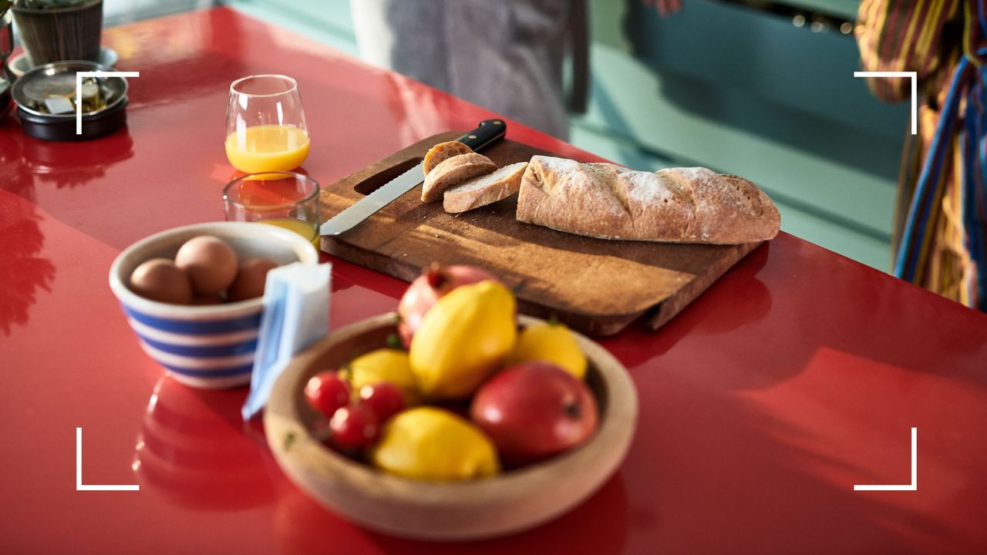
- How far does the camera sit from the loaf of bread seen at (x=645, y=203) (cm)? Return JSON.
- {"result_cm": 143.9}
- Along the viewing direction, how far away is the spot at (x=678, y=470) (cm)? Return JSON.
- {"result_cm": 115.8}
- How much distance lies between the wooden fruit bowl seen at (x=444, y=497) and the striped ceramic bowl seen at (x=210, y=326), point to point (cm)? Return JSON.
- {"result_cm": 27.2}
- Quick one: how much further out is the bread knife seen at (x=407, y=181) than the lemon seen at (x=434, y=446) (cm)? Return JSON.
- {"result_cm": 54.6}
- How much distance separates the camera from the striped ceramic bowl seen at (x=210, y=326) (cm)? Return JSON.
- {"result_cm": 115.8}
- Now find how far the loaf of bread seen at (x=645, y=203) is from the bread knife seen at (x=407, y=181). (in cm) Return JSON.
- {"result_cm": 26.9}
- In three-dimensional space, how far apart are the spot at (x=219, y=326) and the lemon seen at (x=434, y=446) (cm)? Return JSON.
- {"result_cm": 23.9}
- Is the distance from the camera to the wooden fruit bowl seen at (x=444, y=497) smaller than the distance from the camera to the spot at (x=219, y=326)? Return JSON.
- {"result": true}
